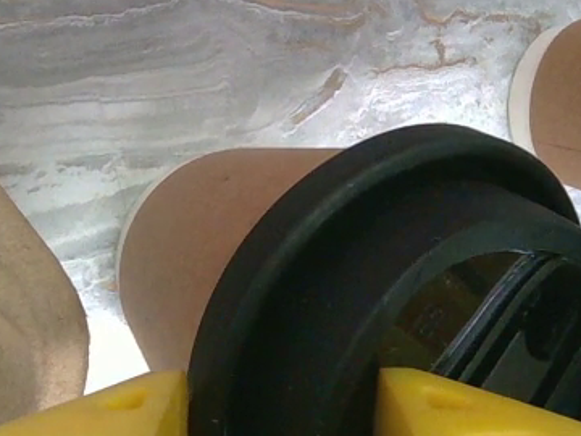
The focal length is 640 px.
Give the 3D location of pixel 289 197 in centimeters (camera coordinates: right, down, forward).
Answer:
(0.0, -0.3, 9.7)

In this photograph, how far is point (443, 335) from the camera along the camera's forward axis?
99 mm

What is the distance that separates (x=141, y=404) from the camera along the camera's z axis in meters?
0.080

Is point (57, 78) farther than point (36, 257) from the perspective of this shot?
Yes

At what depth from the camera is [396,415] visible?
8.1cm

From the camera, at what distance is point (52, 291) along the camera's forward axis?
10.9cm

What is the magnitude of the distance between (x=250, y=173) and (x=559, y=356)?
7.2 cm

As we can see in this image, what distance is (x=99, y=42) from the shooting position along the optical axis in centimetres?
16.1

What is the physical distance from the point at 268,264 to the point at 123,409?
0.027 m

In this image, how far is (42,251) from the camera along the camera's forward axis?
10.7cm

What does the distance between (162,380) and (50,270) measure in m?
0.034

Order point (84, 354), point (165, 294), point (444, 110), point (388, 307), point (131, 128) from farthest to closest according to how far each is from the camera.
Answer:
point (444, 110)
point (131, 128)
point (165, 294)
point (84, 354)
point (388, 307)

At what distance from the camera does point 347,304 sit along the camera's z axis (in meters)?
0.088

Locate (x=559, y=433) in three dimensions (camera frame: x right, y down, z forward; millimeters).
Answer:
(29, 24, 72)

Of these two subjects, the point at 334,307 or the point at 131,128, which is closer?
the point at 334,307

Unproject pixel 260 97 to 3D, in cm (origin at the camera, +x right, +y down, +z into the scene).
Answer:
(-0.9, -3.6, 18.8)

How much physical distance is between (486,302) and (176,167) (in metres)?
0.104

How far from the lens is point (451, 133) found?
106 millimetres

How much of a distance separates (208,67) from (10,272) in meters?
0.092

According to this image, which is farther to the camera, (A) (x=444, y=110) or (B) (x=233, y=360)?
(A) (x=444, y=110)

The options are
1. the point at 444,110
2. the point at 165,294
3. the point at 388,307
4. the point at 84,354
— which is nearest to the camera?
the point at 388,307

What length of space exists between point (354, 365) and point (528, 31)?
0.200 m

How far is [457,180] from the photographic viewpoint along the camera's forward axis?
0.107m
